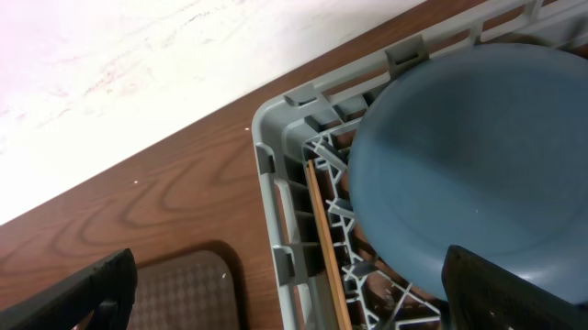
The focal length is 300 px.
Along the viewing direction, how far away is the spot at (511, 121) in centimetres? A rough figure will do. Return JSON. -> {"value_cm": 19}
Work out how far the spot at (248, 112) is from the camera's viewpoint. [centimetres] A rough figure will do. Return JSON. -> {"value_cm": 42}
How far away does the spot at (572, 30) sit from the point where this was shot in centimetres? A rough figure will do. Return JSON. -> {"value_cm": 22}
